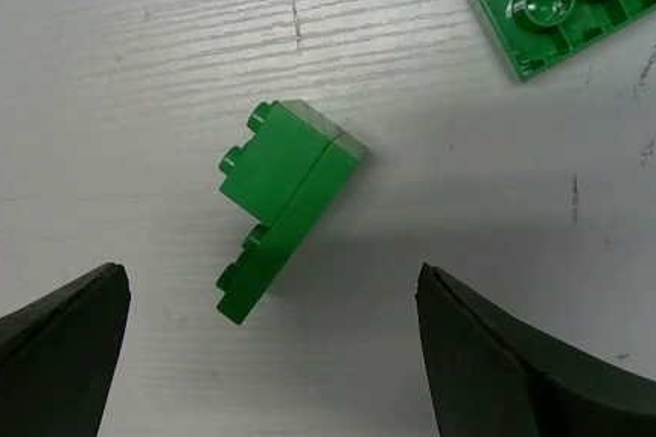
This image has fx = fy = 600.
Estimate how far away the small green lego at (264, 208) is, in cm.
17.7
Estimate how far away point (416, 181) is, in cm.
19.6
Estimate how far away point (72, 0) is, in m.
0.205
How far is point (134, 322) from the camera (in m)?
0.228
